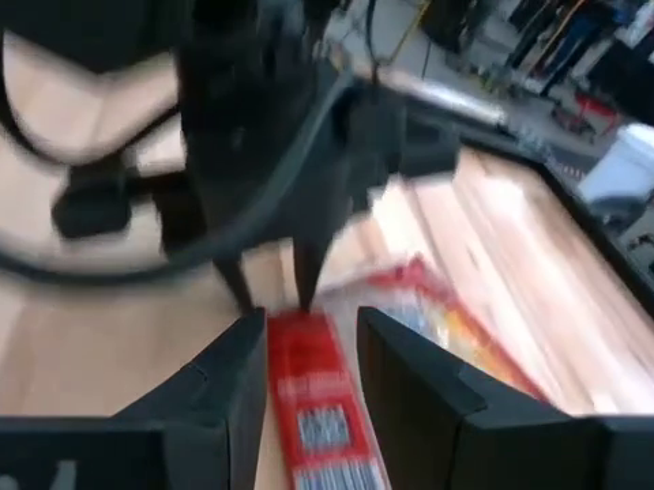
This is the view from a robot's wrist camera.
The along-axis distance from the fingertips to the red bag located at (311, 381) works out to 0.085 meters.
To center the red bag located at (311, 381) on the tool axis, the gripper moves 0.007 meters to the right and 0.083 meters down.
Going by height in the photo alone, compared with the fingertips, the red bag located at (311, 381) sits lower.
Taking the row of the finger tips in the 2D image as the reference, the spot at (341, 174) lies above it.
